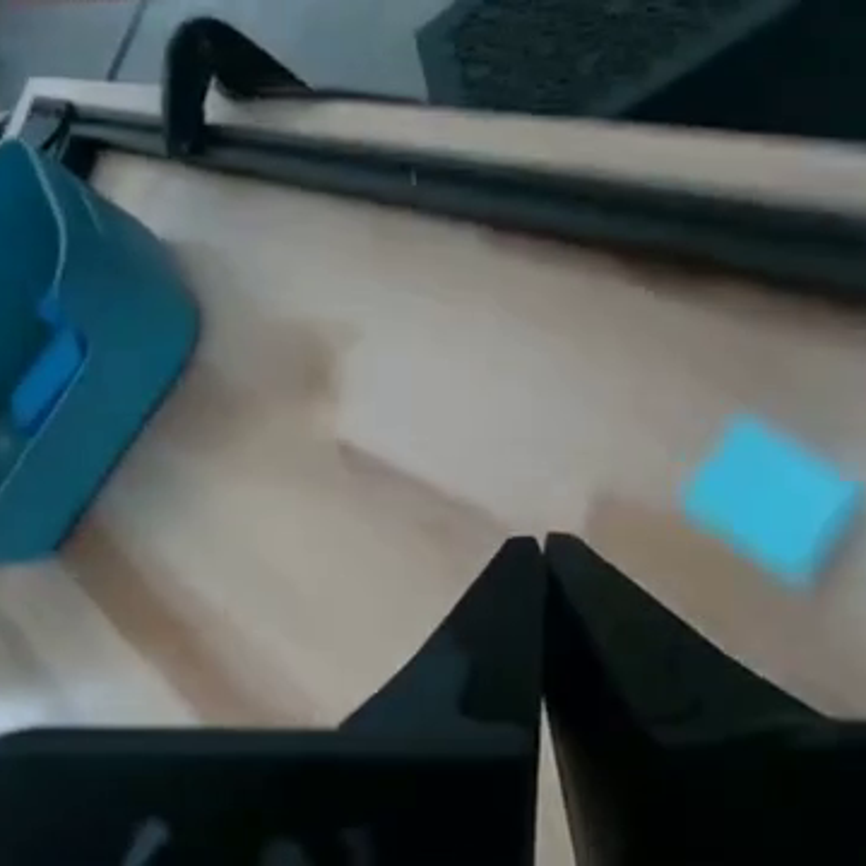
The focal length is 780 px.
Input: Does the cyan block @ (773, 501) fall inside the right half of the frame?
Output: Yes.
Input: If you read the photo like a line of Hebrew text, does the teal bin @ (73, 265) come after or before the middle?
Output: After.
